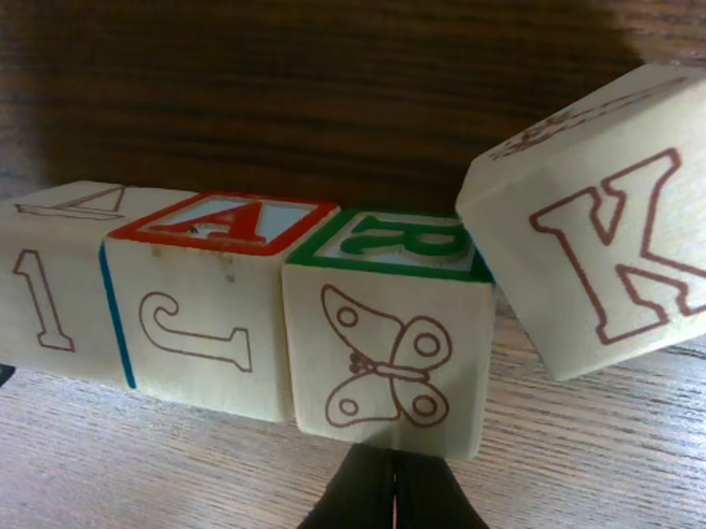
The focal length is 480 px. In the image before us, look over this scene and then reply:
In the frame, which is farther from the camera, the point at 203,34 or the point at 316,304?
the point at 203,34

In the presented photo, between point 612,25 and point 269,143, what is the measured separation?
63 mm

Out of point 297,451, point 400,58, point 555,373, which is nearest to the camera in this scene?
point 555,373

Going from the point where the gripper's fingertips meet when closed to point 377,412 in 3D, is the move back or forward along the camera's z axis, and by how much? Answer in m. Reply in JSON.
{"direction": "back", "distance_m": 0.023}

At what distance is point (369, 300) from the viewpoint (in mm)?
65

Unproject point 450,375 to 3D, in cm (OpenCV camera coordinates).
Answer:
(1.4, 1.5, 6.6)

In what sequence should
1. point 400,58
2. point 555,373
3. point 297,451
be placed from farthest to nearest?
point 297,451 > point 400,58 > point 555,373

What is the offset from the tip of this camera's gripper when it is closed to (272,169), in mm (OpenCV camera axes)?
(-24, -54, 3)

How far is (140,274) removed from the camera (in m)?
0.076

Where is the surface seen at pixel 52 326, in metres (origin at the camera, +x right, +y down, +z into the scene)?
(-0.052, 0.011, 0.087)

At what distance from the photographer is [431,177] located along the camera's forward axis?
8.8 cm

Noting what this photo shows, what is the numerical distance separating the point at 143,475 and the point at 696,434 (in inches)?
5.82

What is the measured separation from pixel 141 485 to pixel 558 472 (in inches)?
4.82

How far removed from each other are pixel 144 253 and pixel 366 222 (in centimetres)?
3.6

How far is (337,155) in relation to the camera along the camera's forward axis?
0.092 metres

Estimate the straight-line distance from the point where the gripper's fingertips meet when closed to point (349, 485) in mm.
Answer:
31

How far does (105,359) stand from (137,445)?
0.237ft

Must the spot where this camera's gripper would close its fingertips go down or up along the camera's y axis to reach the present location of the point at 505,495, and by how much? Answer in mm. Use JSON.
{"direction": "down", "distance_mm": 21}

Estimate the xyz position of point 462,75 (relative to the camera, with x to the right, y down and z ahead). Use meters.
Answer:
(0.019, -0.032, 0.080)

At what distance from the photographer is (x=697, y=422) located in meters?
0.089

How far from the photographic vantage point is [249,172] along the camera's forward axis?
10.0cm

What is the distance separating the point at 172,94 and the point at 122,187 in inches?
0.90

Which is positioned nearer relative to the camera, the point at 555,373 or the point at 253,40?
the point at 555,373

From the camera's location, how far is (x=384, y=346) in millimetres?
67

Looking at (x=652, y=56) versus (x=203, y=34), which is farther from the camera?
(x=203, y=34)

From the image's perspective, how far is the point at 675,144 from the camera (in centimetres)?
4.7

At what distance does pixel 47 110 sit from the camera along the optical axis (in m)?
0.109
